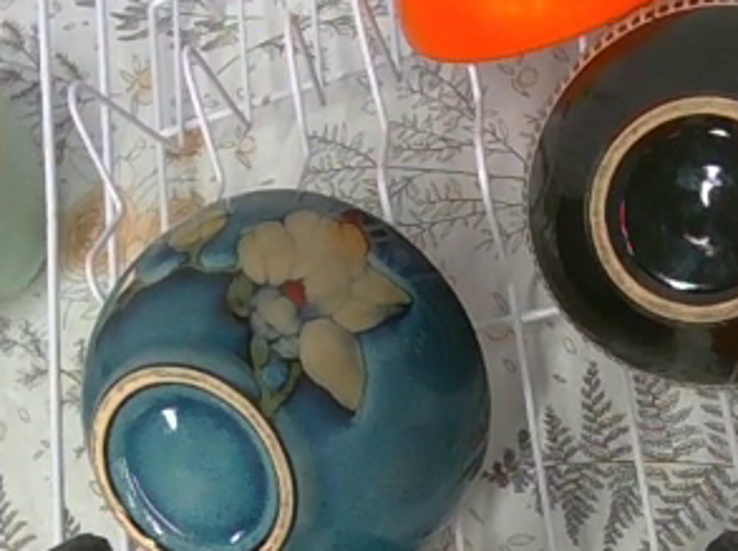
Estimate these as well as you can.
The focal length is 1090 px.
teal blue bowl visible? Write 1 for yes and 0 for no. 1
